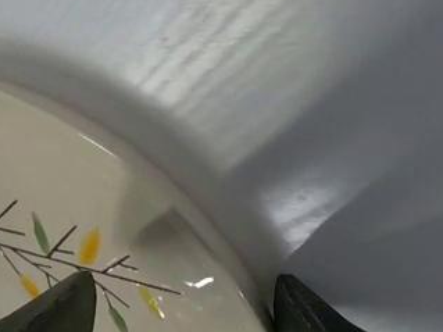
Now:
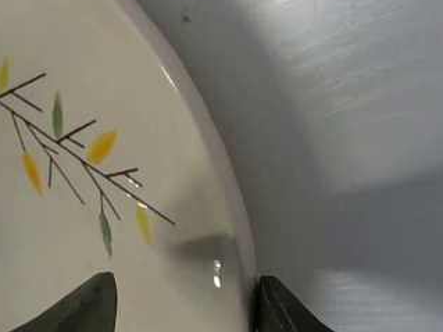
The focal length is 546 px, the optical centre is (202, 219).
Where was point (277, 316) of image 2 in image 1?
on the gripper
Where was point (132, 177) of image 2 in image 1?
moved
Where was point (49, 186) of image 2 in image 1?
out of view
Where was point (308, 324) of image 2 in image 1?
on the gripper
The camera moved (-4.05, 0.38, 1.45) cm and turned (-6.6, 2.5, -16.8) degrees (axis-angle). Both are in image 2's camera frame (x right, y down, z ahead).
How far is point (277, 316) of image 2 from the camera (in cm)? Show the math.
Same point in image 1: it moves with the camera, so can't triangulate
Depth ≈ 11.0 cm
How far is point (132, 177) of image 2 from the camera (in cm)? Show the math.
Same point in image 1: it moved, so can't triangulate
Depth ≈ 16.7 cm
